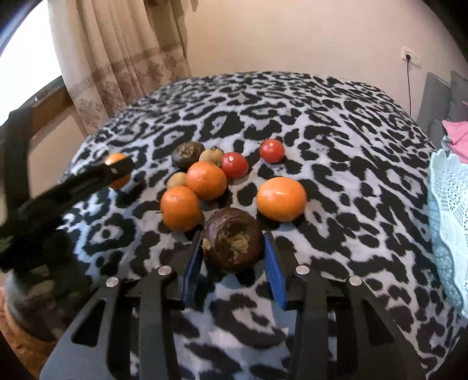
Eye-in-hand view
Width of the dark brown round fruit at [233, 236] please. Measure in inches. Format: JSON

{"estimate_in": 1.5}

Please identify which of the dark brown round fruit at [233, 236] and the orange at [281, 198] is nearest the camera. Format: JSON

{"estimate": "dark brown round fruit"}

Is the orange at [281, 198]'s width bigger than 2.3 in? Format: JSON

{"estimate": false}

